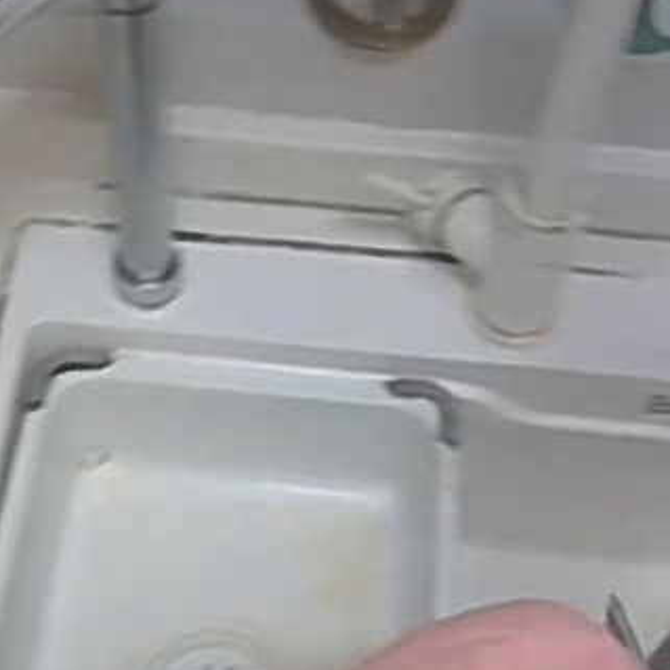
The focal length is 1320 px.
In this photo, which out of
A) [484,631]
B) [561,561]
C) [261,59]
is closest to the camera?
[484,631]

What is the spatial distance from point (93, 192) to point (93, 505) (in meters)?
0.191

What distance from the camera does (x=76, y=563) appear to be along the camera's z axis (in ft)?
2.595

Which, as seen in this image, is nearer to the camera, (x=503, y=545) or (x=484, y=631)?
(x=484, y=631)

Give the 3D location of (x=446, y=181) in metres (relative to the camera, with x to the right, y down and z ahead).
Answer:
(0.062, -0.086, 0.759)

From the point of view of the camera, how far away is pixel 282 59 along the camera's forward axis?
0.764m

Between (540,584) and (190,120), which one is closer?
(190,120)

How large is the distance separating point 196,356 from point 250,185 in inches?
4.29

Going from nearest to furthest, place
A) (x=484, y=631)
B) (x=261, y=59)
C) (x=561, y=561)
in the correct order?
(x=484, y=631) → (x=261, y=59) → (x=561, y=561)

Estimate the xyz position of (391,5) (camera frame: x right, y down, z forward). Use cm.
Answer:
(3.1, -18.2, 75.7)

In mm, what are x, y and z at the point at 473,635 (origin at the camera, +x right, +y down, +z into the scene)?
(46, 99, 434)

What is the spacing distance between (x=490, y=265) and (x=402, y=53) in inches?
4.98

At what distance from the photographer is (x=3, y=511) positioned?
2.353ft

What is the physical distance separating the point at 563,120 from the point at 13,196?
0.329 m

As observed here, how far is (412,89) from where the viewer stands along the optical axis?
2.462 ft

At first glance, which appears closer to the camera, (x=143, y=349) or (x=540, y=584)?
(x=143, y=349)

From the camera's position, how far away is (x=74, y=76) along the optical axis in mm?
763

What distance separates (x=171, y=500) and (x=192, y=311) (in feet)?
0.398

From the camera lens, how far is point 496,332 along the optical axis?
2.566 ft

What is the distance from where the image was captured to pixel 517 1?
0.714 metres

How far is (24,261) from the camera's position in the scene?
0.828m

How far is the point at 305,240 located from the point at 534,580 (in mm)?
291

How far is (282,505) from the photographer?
81.7cm
